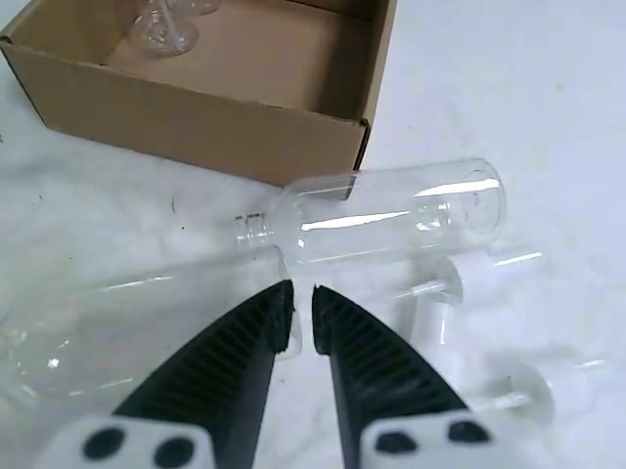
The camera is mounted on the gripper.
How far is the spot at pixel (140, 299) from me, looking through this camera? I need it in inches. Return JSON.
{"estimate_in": 7.0}

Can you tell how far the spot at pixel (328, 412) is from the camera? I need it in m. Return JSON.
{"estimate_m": 0.165}

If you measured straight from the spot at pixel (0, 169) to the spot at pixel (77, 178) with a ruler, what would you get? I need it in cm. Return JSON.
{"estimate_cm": 3.4}

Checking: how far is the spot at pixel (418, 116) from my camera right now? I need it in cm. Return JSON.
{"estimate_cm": 25.5}

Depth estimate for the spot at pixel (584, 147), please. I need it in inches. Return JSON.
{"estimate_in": 10.3}

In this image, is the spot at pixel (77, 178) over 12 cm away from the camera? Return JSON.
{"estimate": true}

